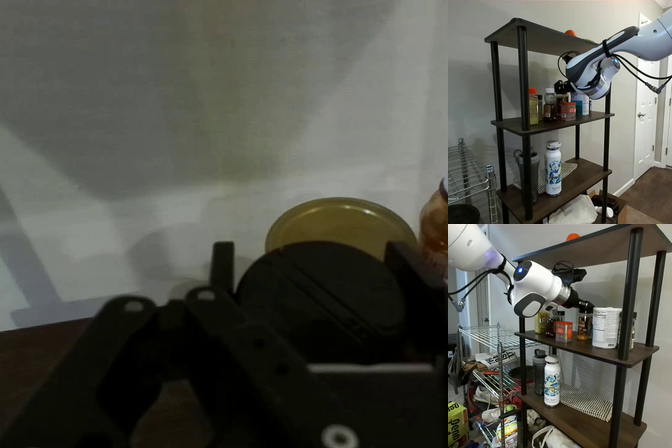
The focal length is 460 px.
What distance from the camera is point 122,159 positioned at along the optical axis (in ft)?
1.27

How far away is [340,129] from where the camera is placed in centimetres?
38.3

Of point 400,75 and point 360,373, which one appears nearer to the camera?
point 360,373

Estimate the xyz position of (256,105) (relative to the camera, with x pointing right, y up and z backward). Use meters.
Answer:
(0.027, 0.095, -0.365)

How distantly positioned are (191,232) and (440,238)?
272mm

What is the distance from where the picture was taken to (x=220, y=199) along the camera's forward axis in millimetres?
419

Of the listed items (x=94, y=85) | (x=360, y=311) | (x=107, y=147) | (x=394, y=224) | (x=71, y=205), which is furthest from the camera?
(x=71, y=205)

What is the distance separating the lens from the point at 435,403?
0.09 m

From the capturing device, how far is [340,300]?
148 mm

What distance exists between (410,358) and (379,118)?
27.9 cm

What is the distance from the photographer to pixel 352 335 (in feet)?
0.46

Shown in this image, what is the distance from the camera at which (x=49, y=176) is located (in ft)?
1.28

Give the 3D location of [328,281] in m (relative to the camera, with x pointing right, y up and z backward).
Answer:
(0.035, -0.019, -0.153)

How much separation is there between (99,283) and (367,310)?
0.37m

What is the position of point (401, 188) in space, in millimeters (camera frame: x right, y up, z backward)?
(167, 33, -427)

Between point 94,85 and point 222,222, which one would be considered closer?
point 94,85

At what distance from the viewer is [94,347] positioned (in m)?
0.10

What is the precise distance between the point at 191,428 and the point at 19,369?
0.13 metres

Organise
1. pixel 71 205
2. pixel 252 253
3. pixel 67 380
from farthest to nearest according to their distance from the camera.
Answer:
pixel 252 253
pixel 71 205
pixel 67 380

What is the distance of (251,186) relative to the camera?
41.3 centimetres

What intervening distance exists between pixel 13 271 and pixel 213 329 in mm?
407

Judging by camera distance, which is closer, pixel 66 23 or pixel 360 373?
pixel 360 373

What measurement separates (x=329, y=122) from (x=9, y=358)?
304 millimetres
